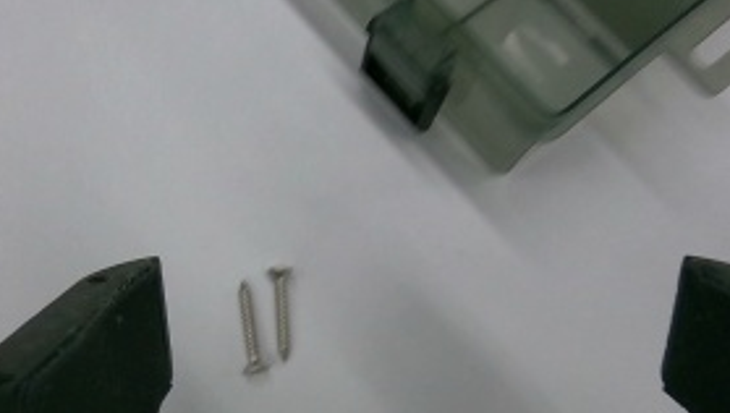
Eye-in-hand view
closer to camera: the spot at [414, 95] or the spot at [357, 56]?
the spot at [414, 95]
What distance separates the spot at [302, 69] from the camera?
17.4 centimetres
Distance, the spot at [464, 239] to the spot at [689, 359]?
8.0 centimetres
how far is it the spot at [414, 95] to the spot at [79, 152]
9.4 centimetres
